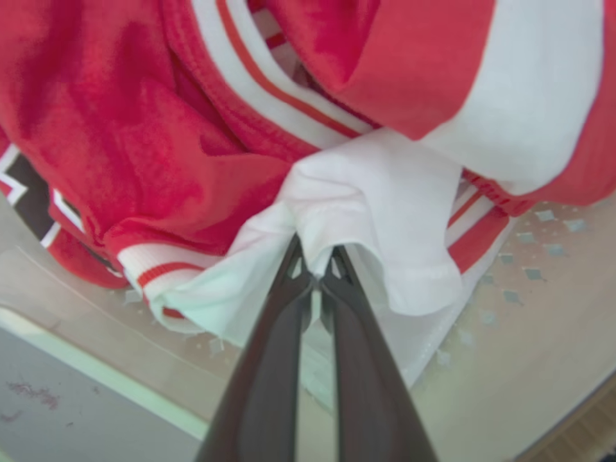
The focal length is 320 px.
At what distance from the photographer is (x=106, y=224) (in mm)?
94

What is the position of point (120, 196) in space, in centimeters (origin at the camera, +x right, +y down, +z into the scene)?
(-5.6, -1.1, 9.2)

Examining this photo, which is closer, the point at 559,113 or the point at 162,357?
the point at 559,113

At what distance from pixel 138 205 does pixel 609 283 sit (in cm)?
15.3

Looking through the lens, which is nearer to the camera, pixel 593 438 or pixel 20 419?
pixel 593 438

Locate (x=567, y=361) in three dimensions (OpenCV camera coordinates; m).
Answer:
(0.082, 0.041, 0.096)

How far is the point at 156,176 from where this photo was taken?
9.7 centimetres

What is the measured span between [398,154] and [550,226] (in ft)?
0.26

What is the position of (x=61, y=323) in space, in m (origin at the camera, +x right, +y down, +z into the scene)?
(-0.081, 0.031, 0.100)

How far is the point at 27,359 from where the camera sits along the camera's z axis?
0.24 m

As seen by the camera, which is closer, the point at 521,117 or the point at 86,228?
the point at 521,117

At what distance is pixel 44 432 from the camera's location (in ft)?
0.86

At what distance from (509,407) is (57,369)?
311 mm

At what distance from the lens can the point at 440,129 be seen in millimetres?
78

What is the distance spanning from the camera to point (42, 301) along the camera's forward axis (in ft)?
0.33

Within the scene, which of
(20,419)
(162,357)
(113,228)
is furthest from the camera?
(20,419)

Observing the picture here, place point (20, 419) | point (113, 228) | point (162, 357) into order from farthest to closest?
point (20, 419)
point (162, 357)
point (113, 228)

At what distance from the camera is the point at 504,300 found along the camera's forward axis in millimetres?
125

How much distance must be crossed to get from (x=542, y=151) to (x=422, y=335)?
0.09 m

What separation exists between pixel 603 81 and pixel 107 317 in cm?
16.8

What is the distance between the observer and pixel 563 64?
2.71 inches

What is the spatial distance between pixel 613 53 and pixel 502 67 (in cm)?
3.5

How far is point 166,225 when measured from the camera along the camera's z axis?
0.314ft
